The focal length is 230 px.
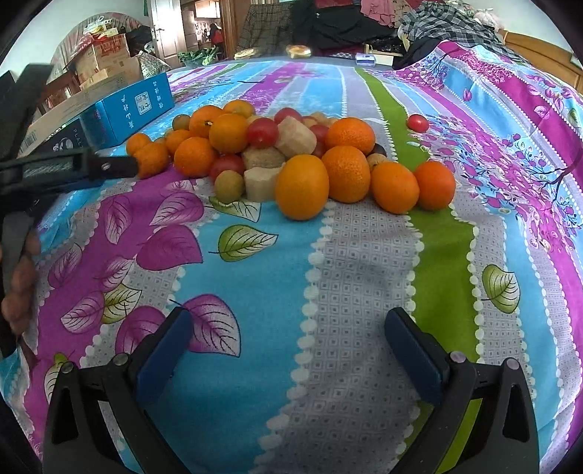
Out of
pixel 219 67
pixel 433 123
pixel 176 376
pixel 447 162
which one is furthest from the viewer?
pixel 219 67

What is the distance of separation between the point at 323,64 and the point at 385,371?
0.925 m

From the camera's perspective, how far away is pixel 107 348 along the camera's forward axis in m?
0.083

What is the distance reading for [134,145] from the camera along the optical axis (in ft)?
0.658

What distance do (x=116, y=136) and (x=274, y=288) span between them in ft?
1.124

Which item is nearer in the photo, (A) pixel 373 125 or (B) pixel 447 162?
(B) pixel 447 162

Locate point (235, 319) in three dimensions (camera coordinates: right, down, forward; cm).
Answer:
(-2.7, 3.9, 10.2)

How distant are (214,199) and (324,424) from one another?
15.6 centimetres

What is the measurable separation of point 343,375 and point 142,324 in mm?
105

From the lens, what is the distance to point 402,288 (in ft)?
0.353

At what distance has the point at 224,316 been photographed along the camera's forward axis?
10.3 centimetres

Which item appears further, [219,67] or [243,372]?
[219,67]

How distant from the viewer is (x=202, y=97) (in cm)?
37.7

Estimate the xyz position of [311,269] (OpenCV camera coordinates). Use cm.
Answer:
(1.1, 1.7, 11.6)

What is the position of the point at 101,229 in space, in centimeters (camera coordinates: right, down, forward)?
(-16.2, -0.8, 14.5)

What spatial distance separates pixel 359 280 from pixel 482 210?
14.9 cm

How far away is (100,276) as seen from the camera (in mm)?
116

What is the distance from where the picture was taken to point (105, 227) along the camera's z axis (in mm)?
146

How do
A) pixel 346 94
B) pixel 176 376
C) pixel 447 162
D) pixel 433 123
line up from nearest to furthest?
pixel 176 376
pixel 447 162
pixel 433 123
pixel 346 94

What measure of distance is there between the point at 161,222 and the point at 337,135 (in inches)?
5.84

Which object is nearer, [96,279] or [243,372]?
[243,372]

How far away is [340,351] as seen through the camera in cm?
8.8

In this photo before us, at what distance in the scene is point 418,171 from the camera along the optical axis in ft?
0.489
